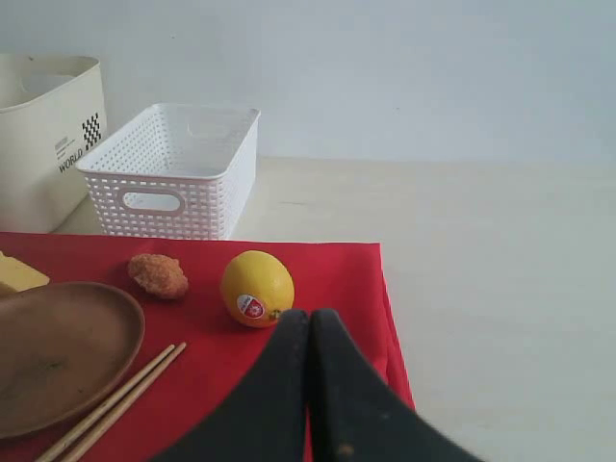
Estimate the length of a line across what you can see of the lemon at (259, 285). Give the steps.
True span ≈ 5.7 cm
Endpoints: (227, 309), (285, 266)
Span in pixels = √((285 − 227)² + (309 − 266)²) = 72 px
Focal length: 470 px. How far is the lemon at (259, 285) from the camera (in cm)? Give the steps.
Distance from the camera = focal length × true span / span in pixels = 470 × 5.7 / 72 = 37.2 cm
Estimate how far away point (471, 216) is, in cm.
56.1
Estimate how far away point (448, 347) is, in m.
0.379
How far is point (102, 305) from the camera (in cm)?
39.6
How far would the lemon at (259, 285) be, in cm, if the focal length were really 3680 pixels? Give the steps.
Distance from the camera = focal length × true span / span in pixels = 3680 × 5.7 / 72 = 291.3 cm
